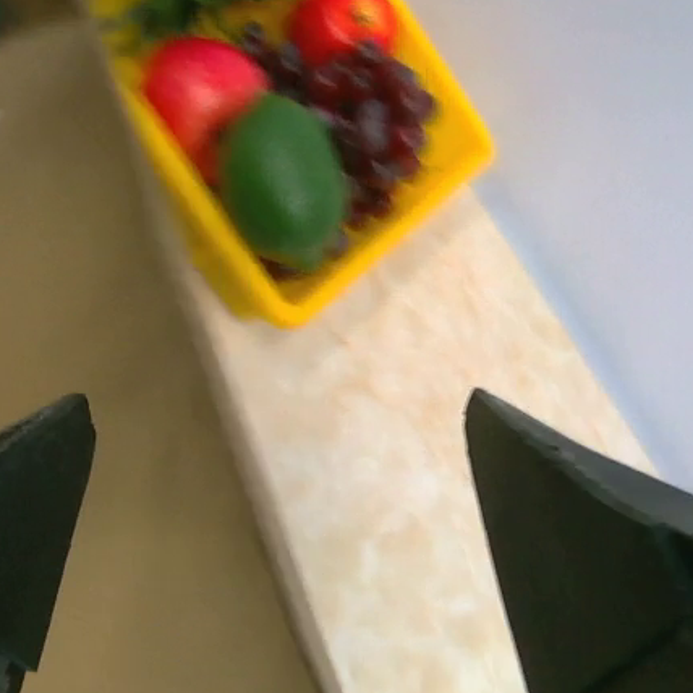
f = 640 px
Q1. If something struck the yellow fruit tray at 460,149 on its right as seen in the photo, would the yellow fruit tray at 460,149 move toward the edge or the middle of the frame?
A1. The middle.

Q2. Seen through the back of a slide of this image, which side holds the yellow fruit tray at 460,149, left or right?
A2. Left.

